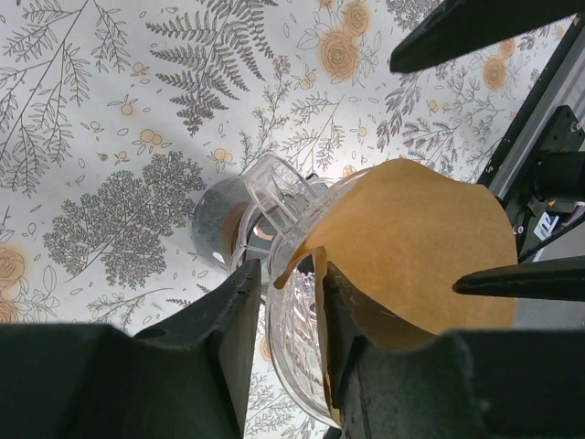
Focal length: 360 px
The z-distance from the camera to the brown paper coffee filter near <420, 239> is 6.0 in.
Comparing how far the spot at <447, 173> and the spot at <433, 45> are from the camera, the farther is the spot at <447, 173>.
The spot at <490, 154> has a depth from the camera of 17.6 in.
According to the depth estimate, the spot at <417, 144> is 15.6 in from the camera.
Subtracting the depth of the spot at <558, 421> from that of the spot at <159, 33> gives 9.9 in.
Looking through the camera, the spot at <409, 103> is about 15.2 in away.
